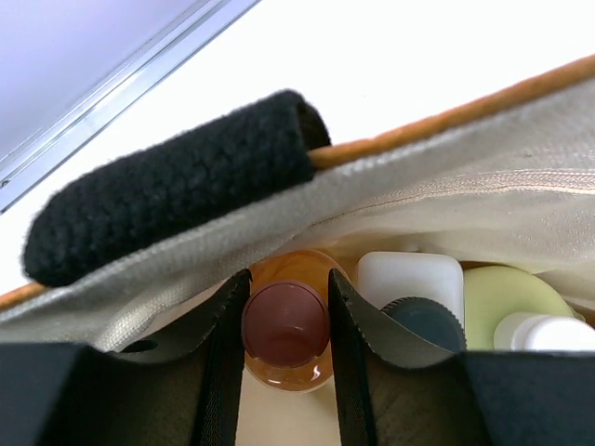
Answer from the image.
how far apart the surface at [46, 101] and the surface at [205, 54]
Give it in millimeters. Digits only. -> 193
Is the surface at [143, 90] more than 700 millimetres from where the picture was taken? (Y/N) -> N
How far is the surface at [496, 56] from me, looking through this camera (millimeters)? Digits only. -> 344
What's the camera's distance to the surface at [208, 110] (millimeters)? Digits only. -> 368
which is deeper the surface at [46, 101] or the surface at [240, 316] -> surface at [46, 101]
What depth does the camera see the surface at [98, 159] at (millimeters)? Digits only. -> 370
